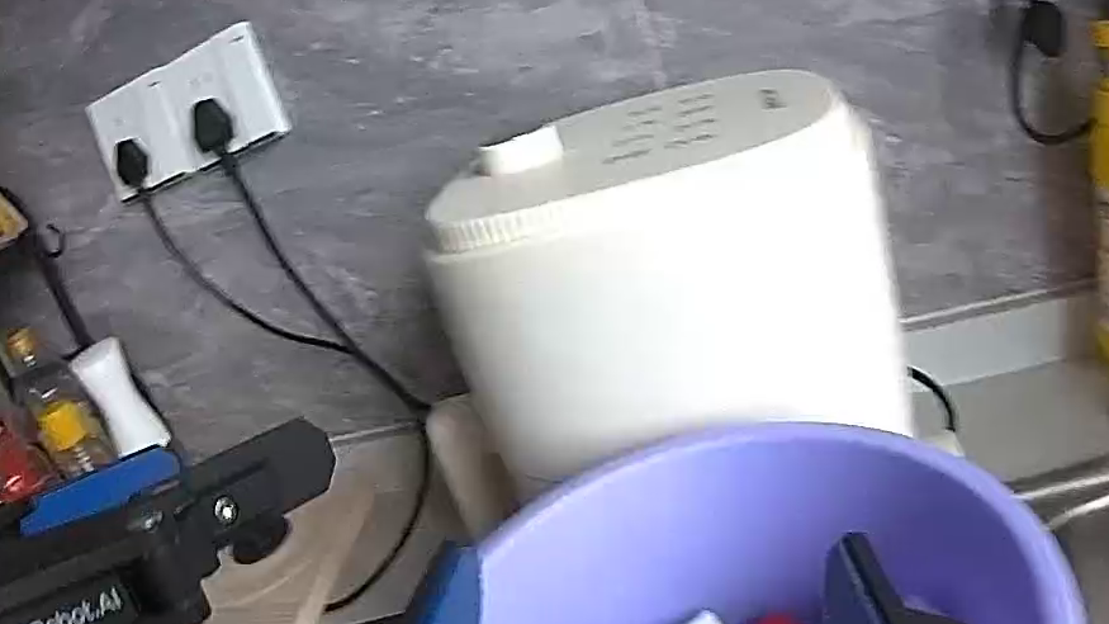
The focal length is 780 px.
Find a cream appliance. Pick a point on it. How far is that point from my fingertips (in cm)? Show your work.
Where the fingertips would meet: pixel (655, 563), depth ≈ 12.9 cm
Cream appliance: pixel (652, 265), depth ≈ 28.3 cm
Ahead = object depth − fingertip depth = 28.3 − 12.9 = 15.4 cm
Right of the fingertips ≈ 0.0 cm
Down from the fingertips ≈ -6.7 cm
Distance = √(ahead² + right² + down²) = √(15.4² + 0.0² + (-6.7)²) = 16.8 cm
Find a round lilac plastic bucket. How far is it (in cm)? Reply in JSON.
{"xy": [729, 523], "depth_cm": 28.7}
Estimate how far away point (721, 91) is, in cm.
39.1
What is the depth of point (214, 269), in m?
0.552
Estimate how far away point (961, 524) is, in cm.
22.2
